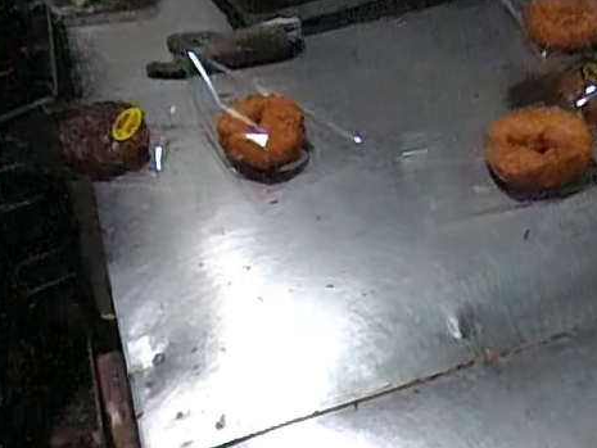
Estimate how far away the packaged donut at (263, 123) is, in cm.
75.9
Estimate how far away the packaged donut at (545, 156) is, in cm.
71.8
